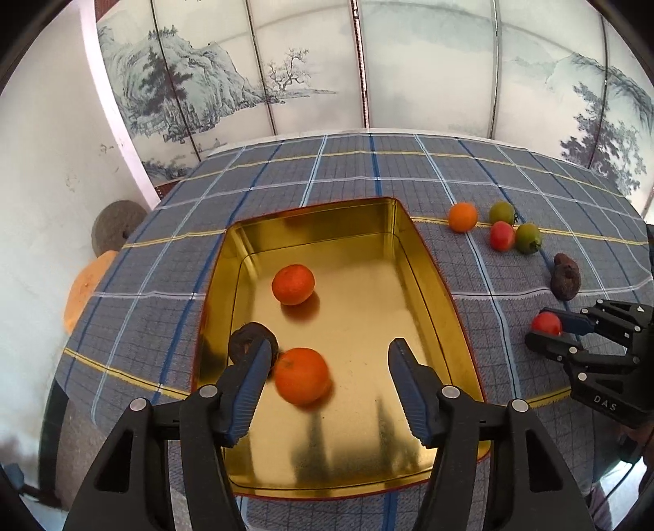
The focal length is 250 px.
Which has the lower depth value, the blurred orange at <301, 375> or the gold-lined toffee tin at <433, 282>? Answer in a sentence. I'd say the blurred orange.
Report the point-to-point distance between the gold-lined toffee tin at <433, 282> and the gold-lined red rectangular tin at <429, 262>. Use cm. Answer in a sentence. It comes to 1.6cm.
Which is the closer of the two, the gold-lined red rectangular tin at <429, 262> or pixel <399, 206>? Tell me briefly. the gold-lined red rectangular tin at <429, 262>
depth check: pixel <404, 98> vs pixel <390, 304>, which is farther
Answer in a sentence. That would be pixel <404, 98>.
